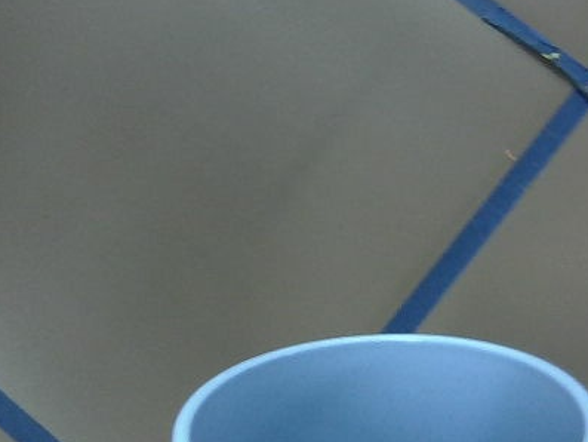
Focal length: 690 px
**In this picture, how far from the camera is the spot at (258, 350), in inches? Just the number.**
10.1

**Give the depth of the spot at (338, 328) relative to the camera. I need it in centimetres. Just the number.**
25.8

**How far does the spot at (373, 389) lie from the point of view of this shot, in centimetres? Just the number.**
16.2

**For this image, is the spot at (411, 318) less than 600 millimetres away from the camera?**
yes

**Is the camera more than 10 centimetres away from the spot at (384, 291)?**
yes

